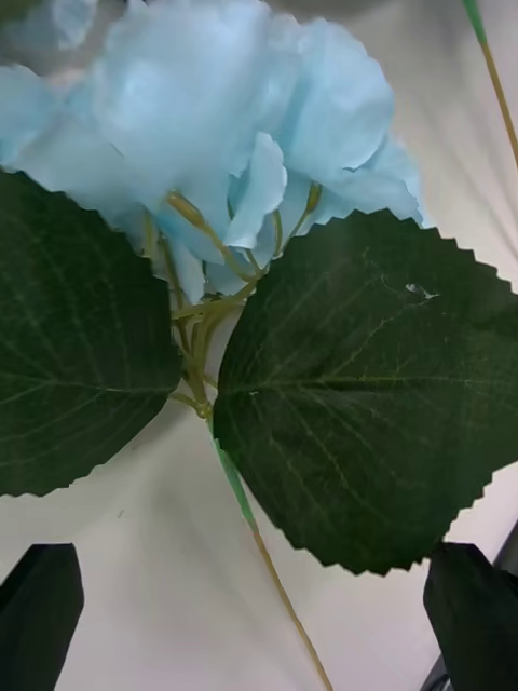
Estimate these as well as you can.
pixel (200, 633) or pixel (116, 373) farther away	Pixel (200, 633)
pixel (171, 463) depth	17 centimeters
pixel (343, 531) depth from viewpoint	10 centimeters
depth reading for pixel (104, 506)	16 centimeters
distance camera to pixel (160, 471)	17 centimeters
distance from camera to pixel (194, 491)	18 centimeters
pixel (343, 531) distance from pixel (200, 633)	12 centimeters
